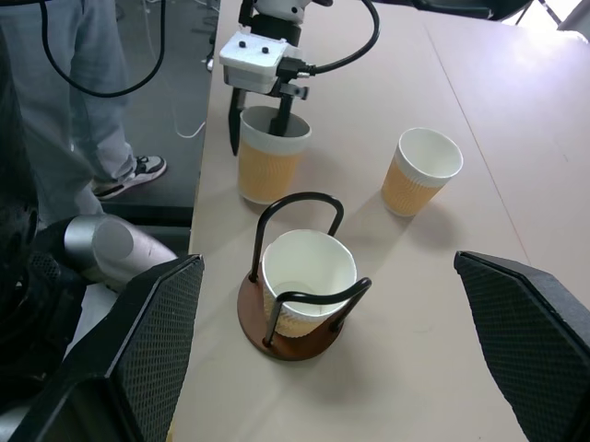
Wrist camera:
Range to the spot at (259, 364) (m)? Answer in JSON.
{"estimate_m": 0.328}

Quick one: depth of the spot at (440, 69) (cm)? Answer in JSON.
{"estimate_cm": 65.6}

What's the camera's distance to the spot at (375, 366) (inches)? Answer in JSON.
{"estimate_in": 13.6}

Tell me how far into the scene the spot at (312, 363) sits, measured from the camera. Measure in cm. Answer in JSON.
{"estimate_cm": 33.6}

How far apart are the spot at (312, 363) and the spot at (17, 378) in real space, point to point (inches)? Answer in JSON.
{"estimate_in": 11.5}

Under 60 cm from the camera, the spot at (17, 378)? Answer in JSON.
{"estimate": true}

